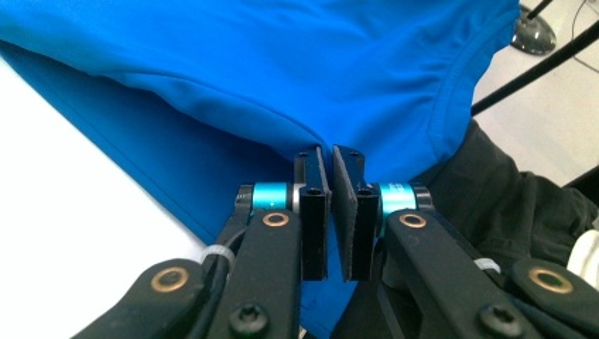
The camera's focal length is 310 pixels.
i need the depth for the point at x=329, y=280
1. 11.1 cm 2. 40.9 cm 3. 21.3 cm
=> 1
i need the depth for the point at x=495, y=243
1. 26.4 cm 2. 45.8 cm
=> 1
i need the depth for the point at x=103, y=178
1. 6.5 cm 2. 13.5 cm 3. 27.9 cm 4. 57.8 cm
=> 2
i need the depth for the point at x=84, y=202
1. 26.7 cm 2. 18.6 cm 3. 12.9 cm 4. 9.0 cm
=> 3
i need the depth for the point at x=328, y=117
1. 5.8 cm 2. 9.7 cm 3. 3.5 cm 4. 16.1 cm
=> 4
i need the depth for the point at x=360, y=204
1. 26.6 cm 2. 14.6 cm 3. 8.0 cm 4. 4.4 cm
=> 3
